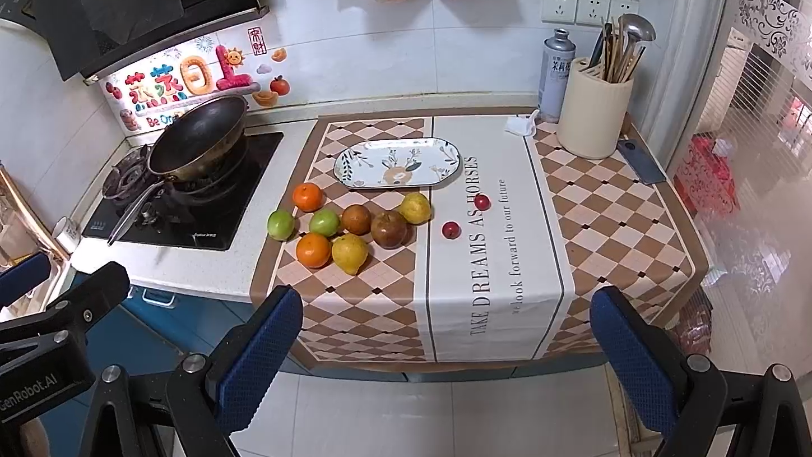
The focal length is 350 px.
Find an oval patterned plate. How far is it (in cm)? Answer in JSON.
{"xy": [425, 161], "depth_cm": 77.8}
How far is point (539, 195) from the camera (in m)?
0.698
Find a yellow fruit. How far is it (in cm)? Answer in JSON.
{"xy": [350, 249], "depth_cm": 55.9}
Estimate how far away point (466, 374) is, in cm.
106.5
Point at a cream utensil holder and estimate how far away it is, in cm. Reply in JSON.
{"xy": [593, 112], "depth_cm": 69.0}
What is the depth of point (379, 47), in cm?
81.5
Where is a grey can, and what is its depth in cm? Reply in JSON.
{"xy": [558, 52], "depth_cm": 74.2}
